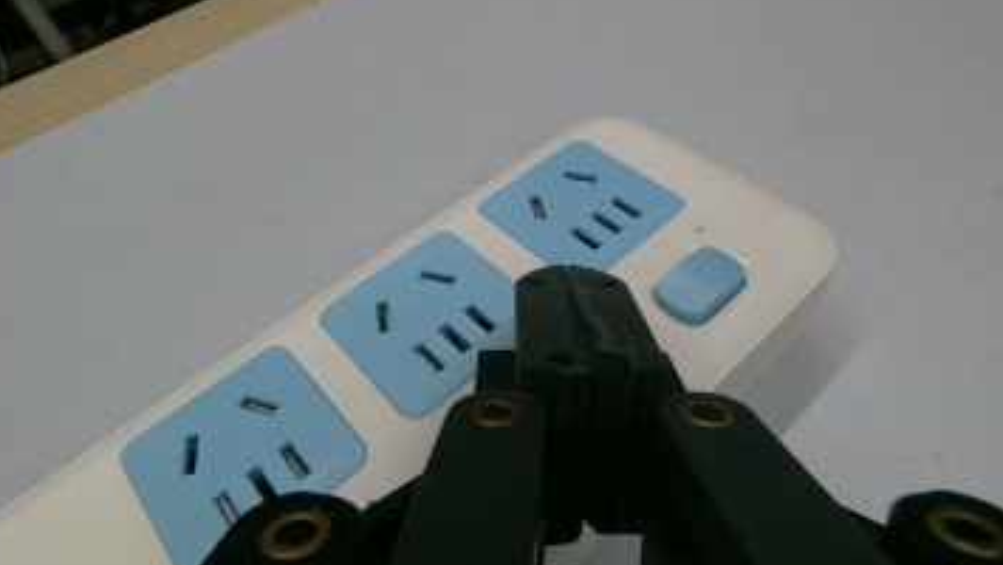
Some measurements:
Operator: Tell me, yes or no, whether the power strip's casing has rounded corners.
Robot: Yes, it does.
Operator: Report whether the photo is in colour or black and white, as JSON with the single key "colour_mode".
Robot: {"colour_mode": "colour"}
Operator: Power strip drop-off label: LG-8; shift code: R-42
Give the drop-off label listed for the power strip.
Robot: The power strip's drop-off label is LG-8.
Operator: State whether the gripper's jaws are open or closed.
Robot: Closed together
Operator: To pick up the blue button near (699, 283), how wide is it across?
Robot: 1.2 cm
